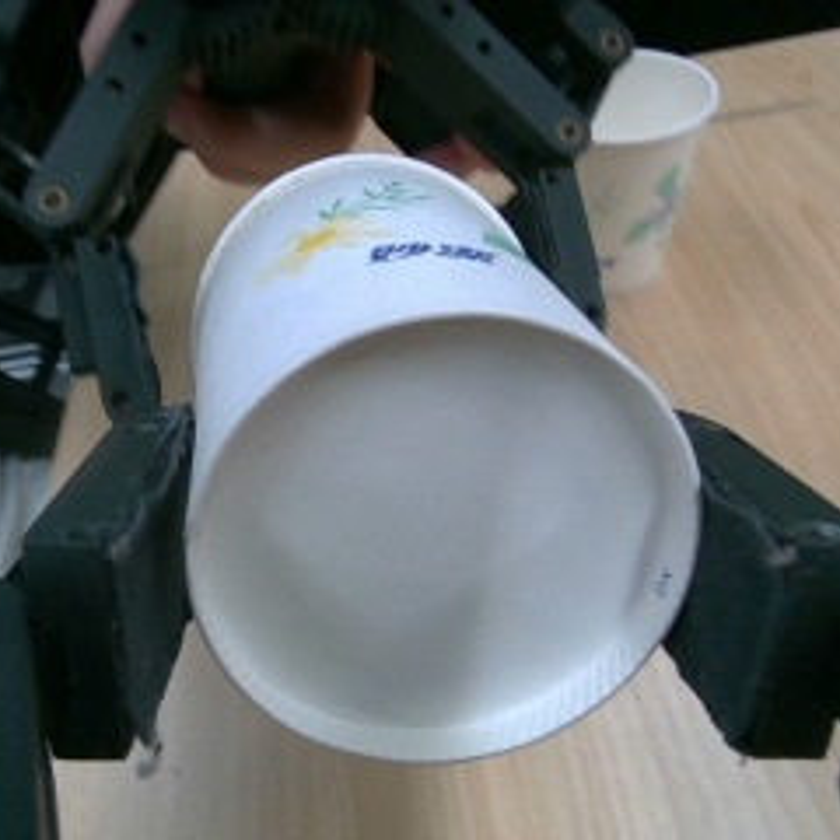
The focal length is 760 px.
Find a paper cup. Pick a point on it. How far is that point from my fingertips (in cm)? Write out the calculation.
Where the fingertips would meet: pixel (407, 463), depth ≈ 11.2 cm
Paper cup: pixel (446, 512), depth ≈ 8.0 cm
Forward = object depth - fingertip depth = 8.0 - 11.2 = -3.2 cm
Right of the fingertips ≈ 0.2 cm
Down from the fingertips ≈ 0.3 cm
Straight-line distance = sqrt(forward^2 + right^2 + down^2) = sqrt((-3.2)^2 + 0.2^2 + 0.3^2) = 3.2 cm
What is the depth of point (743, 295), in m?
0.321
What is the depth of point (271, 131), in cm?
18.9
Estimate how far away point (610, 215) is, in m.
0.298
